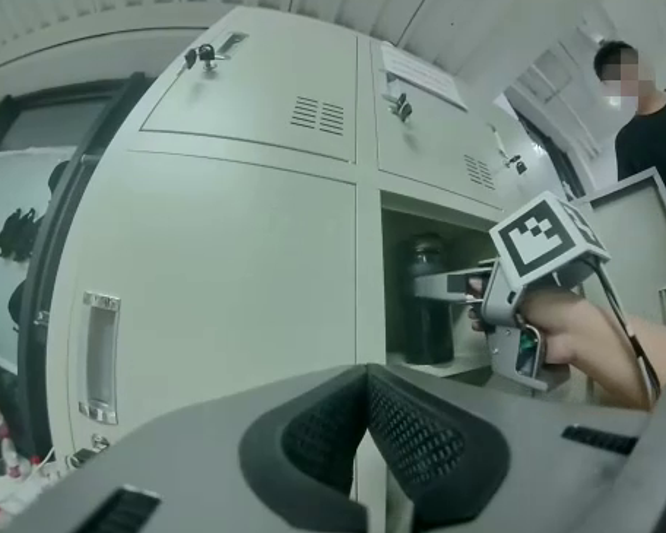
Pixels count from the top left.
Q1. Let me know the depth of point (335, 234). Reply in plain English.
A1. It's about 0.223 m away.

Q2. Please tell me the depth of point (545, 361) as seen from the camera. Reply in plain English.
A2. Maybe 0.139 m.

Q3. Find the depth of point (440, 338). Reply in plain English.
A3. That's 0.298 m.

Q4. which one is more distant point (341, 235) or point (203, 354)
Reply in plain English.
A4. Point (341, 235) is the farther one.

